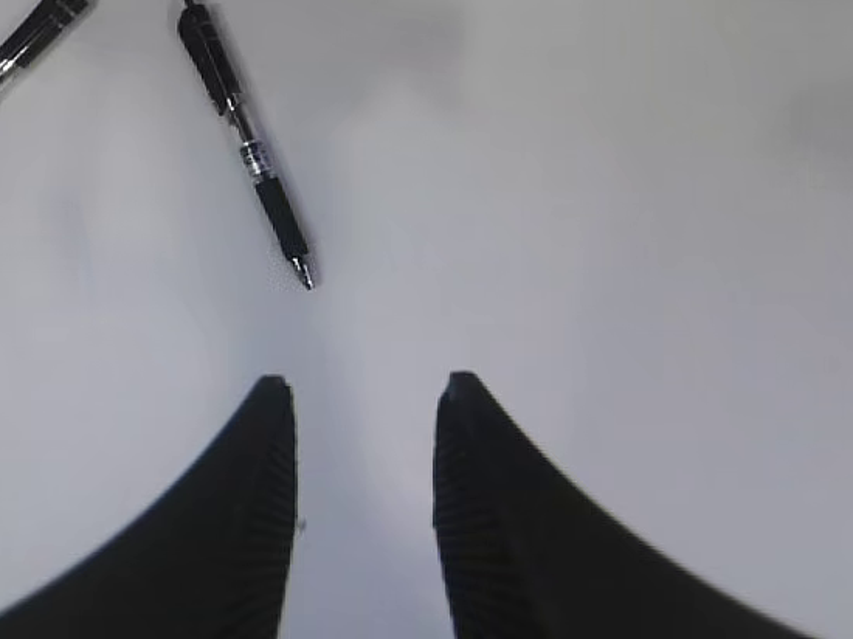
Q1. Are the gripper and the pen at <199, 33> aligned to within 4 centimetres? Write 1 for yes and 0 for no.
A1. 0

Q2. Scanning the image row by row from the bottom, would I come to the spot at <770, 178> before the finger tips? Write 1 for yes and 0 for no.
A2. 0

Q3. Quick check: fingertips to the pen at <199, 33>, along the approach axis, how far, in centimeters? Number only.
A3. 25.3

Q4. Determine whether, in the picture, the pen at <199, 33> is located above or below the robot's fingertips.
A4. above

